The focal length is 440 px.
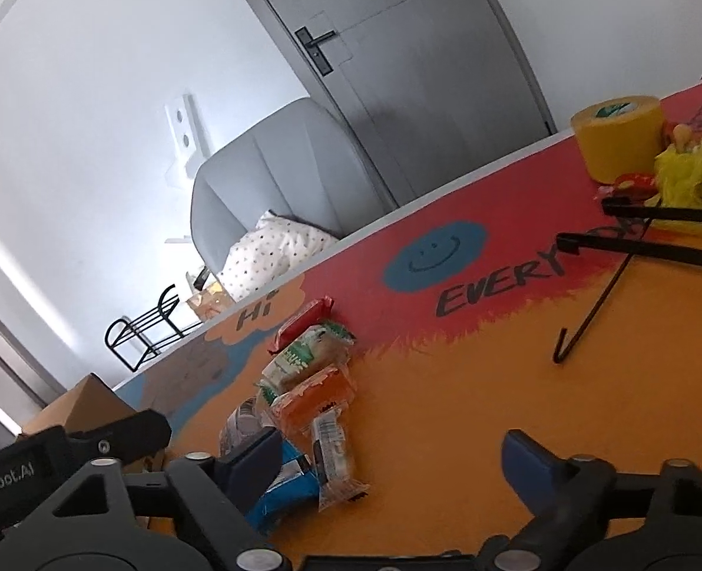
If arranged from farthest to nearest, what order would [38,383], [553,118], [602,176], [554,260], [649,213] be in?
1. [38,383]
2. [553,118]
3. [602,176]
4. [554,260]
5. [649,213]

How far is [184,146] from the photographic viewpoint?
181.1cm

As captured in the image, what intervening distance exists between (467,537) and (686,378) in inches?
4.82

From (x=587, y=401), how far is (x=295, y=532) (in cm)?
16.7

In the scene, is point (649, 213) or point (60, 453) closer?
point (60, 453)

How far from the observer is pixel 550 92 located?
1.531 m

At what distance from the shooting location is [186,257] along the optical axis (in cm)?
195.9

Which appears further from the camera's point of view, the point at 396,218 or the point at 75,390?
the point at 396,218

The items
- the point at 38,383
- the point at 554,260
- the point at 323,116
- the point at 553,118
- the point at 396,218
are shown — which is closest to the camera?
the point at 554,260

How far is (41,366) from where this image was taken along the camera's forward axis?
95.39 inches

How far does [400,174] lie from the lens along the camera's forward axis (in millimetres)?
1920

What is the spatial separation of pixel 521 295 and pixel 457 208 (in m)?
0.169

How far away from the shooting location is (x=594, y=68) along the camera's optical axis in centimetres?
102.8

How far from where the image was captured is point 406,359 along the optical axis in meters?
0.280

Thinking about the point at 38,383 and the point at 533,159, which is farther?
the point at 38,383

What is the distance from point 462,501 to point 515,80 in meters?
1.888

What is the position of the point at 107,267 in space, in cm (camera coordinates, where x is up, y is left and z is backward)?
(12.8, 137.1, -221.0)

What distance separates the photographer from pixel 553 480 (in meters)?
0.085

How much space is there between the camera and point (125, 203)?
201.4 centimetres

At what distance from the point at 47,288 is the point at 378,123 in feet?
7.185

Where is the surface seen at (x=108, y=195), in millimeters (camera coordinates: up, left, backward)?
(484, 1254, -1996)

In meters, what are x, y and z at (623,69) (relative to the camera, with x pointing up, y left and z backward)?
(0.572, -0.667, -0.860)

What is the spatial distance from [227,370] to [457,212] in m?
0.268
